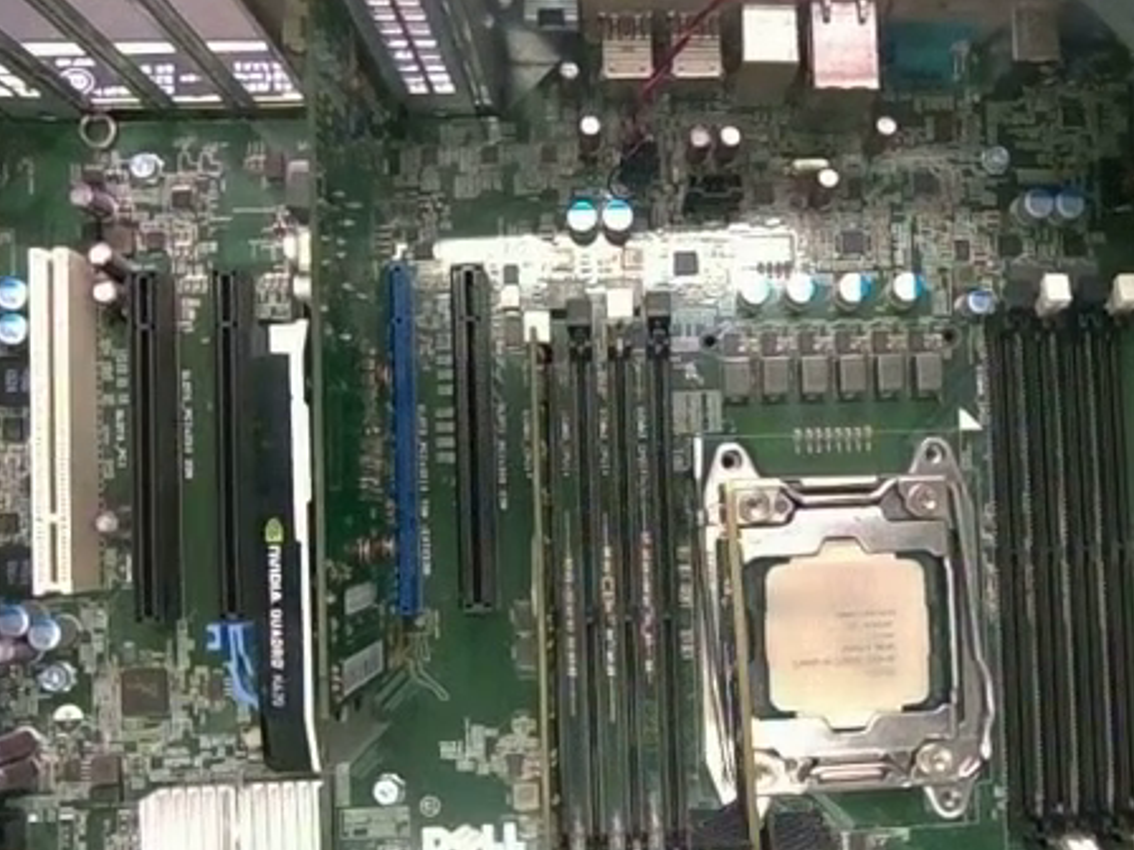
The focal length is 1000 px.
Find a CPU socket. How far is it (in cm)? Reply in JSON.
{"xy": [836, 583], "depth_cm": 26.4}
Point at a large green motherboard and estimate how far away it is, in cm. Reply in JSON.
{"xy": [560, 413], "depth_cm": 26.4}
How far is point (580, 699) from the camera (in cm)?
26.3
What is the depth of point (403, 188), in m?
0.27
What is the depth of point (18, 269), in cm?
25.6
